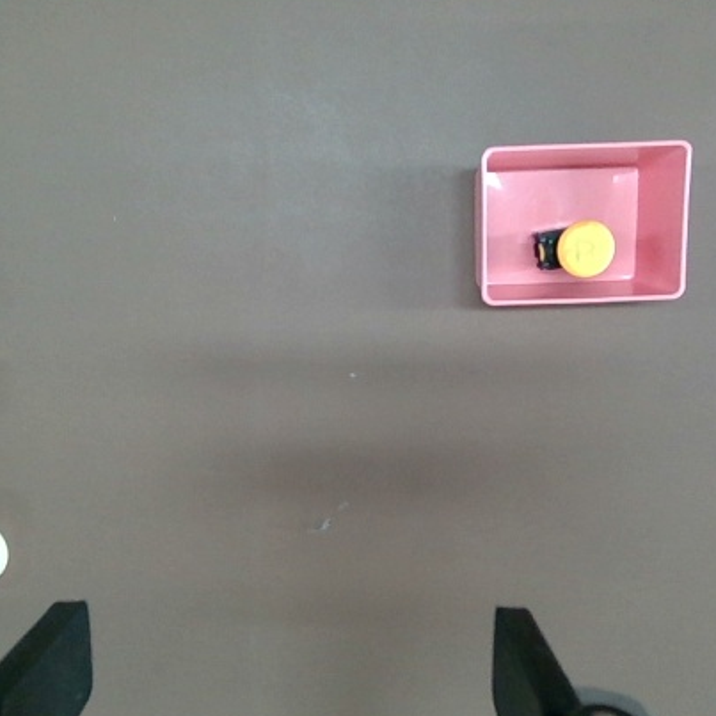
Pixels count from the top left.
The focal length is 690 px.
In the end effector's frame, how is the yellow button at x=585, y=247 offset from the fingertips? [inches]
7.1 in right, 4.3 in up, 12.6 in forward
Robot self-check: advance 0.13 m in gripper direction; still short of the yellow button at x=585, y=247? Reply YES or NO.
YES
